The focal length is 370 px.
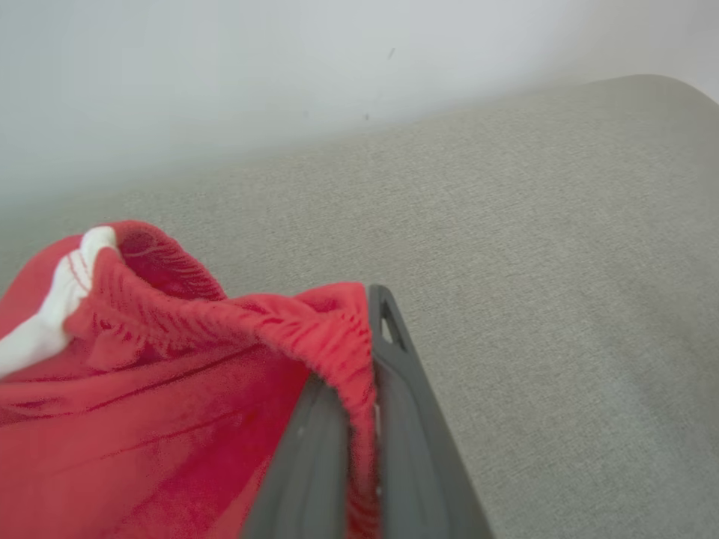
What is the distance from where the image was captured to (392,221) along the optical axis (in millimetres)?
300

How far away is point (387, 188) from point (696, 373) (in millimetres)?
273

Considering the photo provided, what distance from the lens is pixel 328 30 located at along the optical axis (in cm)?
39.7

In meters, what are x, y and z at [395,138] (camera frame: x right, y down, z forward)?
(0.035, -0.133, 0.370)

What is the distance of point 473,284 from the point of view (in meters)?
0.27

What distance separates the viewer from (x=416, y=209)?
0.31 m

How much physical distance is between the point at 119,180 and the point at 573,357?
519 millimetres

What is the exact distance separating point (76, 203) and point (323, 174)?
214 millimetres

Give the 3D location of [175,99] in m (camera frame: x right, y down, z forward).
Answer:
(-0.204, -0.188, 0.396)

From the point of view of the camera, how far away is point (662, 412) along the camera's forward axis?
9.64 inches

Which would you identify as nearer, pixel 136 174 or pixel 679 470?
pixel 679 470

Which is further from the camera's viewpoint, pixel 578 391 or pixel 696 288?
pixel 696 288

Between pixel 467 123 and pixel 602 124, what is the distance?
0.16 meters

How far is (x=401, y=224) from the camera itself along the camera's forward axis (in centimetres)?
29.9

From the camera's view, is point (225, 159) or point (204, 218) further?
point (225, 159)

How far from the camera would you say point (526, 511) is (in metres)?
0.21

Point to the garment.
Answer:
(70, 419)

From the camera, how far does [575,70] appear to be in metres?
0.60
